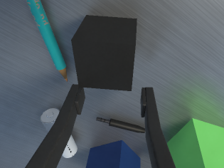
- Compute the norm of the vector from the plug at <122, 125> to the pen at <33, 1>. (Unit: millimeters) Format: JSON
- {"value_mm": 130}
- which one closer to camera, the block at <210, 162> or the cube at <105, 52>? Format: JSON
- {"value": "cube"}
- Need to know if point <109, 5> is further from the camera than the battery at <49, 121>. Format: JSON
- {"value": false}
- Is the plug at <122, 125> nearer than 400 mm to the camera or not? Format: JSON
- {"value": true}
